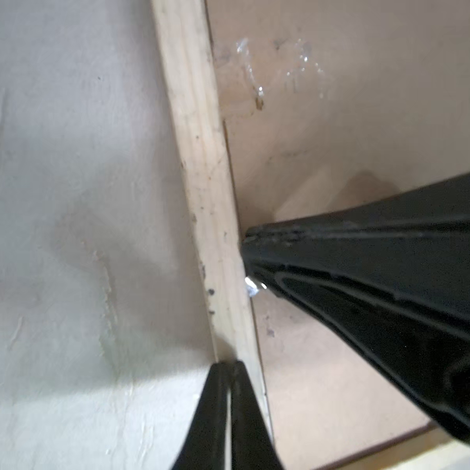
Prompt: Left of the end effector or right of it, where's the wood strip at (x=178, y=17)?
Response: The answer is left.

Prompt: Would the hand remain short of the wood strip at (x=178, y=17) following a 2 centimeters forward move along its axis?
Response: yes

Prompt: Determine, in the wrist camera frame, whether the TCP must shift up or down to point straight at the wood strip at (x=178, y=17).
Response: Nudge it up.

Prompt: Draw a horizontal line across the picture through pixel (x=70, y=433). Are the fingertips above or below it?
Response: In the picture, the fingertips are above pixel (x=70, y=433).

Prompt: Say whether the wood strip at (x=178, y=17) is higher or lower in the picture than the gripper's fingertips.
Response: In the picture, the wood strip at (x=178, y=17) appears higher than the gripper's fingertips.

